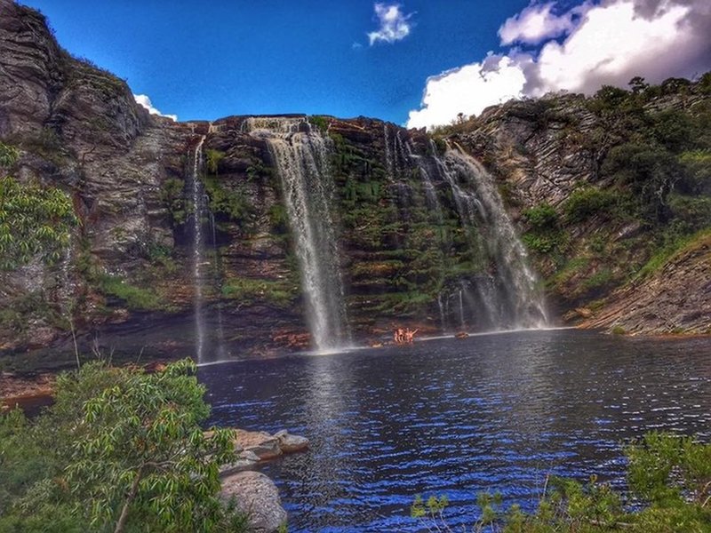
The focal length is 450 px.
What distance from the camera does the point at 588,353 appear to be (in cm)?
2783

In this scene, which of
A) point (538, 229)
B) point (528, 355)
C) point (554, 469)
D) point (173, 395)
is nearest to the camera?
point (173, 395)

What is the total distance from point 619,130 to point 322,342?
45.0 metres

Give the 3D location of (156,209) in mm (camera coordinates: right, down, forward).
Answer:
(-18711, -5400, 42062)

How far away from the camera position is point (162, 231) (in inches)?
1652

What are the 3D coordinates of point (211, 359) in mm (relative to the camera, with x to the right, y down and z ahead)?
(-13483, 8671, 41688)

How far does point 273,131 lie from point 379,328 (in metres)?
25.8

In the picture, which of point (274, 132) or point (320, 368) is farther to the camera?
point (274, 132)

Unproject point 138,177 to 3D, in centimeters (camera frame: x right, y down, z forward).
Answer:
(-2047, -841, 4206)

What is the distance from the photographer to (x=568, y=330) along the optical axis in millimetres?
42875

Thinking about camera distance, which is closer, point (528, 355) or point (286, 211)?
point (528, 355)

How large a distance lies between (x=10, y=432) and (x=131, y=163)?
36.6 metres

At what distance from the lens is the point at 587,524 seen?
669 cm

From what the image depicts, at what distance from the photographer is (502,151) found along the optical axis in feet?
208

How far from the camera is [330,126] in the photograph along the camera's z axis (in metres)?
53.1

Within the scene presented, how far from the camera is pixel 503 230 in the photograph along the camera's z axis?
56281 mm

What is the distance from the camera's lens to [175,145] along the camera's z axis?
47.2 m

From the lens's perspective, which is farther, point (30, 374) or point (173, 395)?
point (30, 374)

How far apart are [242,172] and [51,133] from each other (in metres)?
16.7

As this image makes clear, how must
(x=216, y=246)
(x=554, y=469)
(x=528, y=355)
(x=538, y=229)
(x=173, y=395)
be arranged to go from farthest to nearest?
1. (x=538, y=229)
2. (x=216, y=246)
3. (x=528, y=355)
4. (x=554, y=469)
5. (x=173, y=395)

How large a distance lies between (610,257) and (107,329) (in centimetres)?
4935

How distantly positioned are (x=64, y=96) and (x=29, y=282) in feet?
57.8

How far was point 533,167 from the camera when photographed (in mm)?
61156
